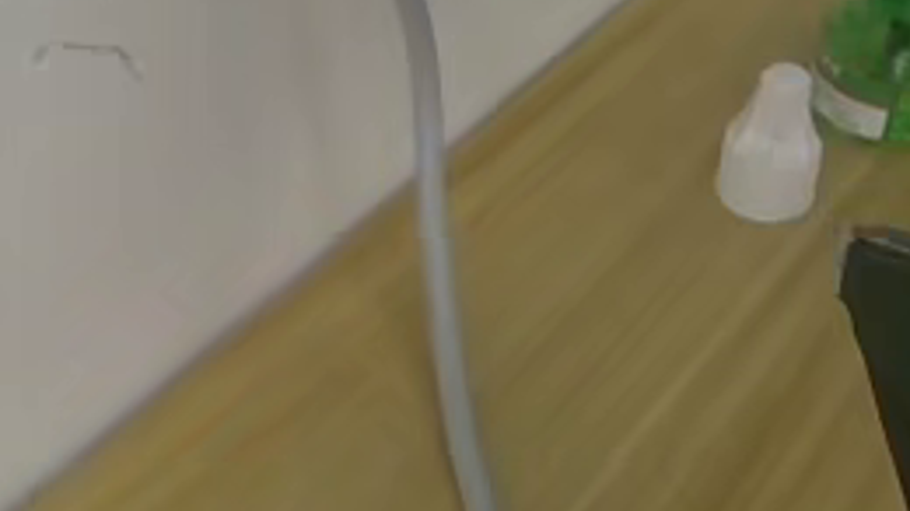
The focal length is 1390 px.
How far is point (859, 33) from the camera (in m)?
0.40
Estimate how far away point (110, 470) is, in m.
0.34
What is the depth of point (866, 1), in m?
0.40
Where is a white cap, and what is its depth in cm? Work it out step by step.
Position in the image: (775, 148)
Edge pixels: (760, 222), (789, 64)
Apparent span = √((789 - 760)² + (222 - 64)²) = 161 px
Physical span ≈ 4.6 cm
Distance from the camera = focal length · physical span / apparent span = 1390 · 4.6 / 161 = 39.7 cm
